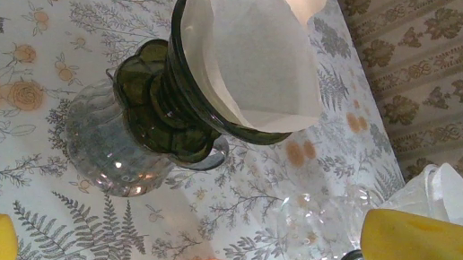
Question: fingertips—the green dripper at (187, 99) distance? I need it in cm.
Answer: ~10.4 cm

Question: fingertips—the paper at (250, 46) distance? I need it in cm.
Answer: ~17.0 cm

